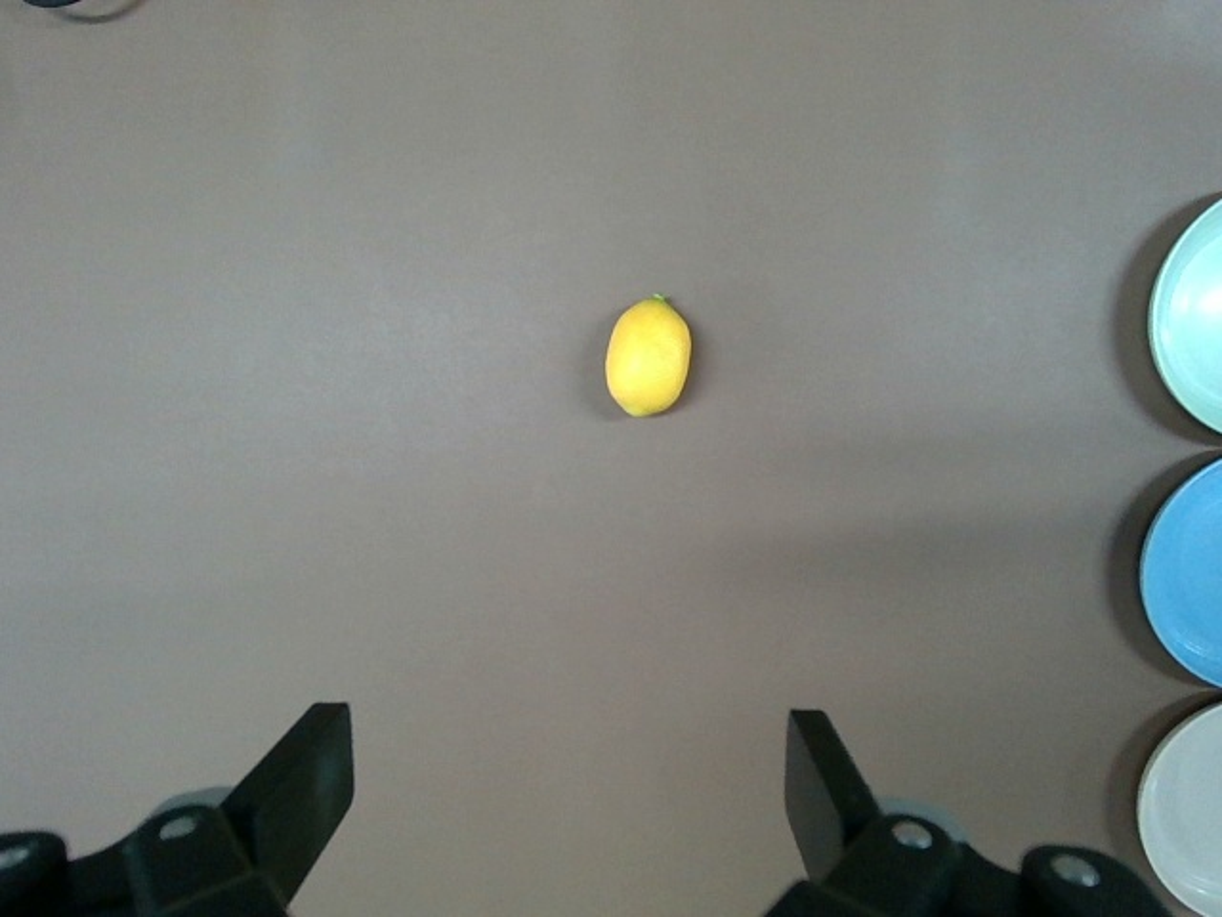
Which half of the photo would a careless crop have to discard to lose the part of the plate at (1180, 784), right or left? right
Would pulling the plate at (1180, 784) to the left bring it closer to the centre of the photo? yes
